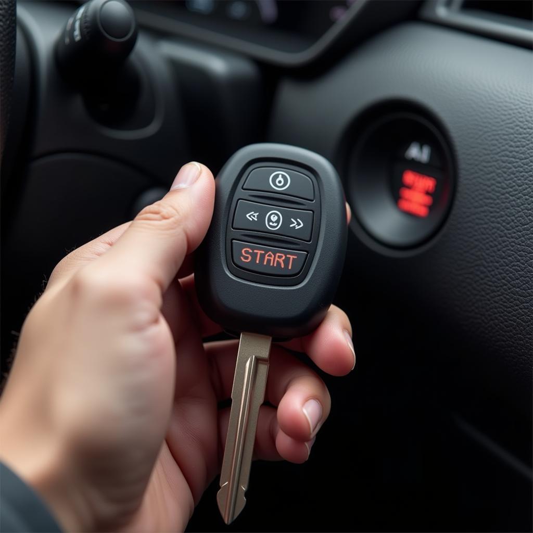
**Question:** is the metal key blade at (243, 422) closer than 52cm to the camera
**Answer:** yes

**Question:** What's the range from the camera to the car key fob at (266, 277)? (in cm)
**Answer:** 30.0cm

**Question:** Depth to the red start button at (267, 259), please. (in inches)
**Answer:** 11.9in

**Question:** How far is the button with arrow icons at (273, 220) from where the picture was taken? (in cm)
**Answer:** 30.6cm

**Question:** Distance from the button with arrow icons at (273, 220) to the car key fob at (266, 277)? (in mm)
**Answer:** 18mm

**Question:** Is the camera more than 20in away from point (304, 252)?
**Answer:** no

